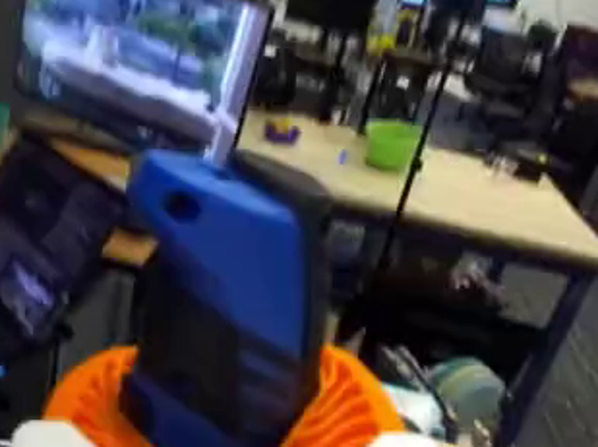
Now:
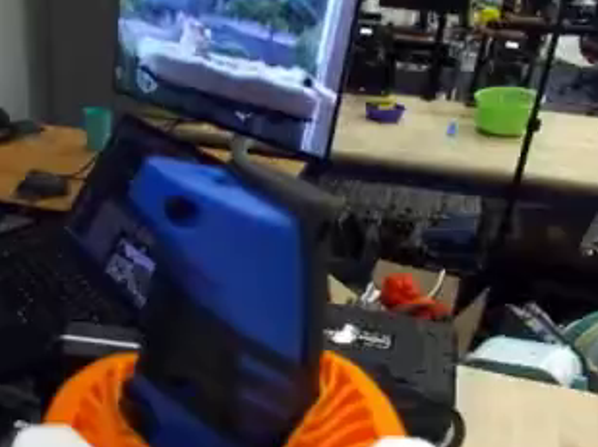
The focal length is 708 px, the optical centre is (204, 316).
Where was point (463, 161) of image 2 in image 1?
[351, 190]
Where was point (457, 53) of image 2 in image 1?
[353, 75]
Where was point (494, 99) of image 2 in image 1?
[383, 135]
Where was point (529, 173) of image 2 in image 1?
[408, 211]
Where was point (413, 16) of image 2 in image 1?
[315, 32]
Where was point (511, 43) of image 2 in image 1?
[403, 79]
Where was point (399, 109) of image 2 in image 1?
[296, 132]
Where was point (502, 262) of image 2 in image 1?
[379, 288]
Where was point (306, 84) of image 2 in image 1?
[209, 109]
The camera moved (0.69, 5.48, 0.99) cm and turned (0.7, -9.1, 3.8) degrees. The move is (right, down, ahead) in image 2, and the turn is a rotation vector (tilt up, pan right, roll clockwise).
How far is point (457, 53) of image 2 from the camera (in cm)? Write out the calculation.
Same point in image 1: (353, 75)
Lens distortion: small
Without the rotation = (353, 75) rotated by (-0.7, 9.1, -3.8) degrees = (457, 60)
Shift in y = 60 − 53 = 7 px, too small to triangulate
Depth ≈ 479.9 cm
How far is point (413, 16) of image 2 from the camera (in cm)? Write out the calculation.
Same point in image 1: (315, 32)
Lens distortion: small
Without the rotation = (315, 32) rotated by (-0.7, 9.1, -3.8) degrees = (413, 21)
Shift in y = 21 − 16 = 5 px, too small to triangulate
Depth ≈ 484.0 cm
